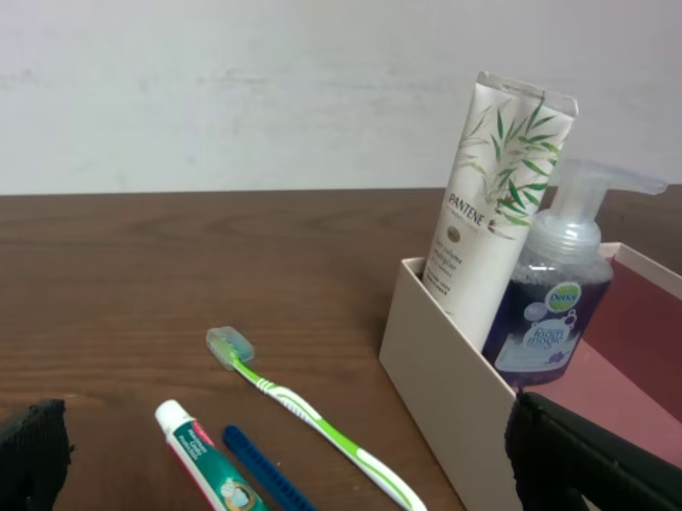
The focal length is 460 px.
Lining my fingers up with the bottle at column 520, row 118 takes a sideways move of 12.0 centimetres to the right.
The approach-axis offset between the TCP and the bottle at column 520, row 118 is 16.5 centimetres.
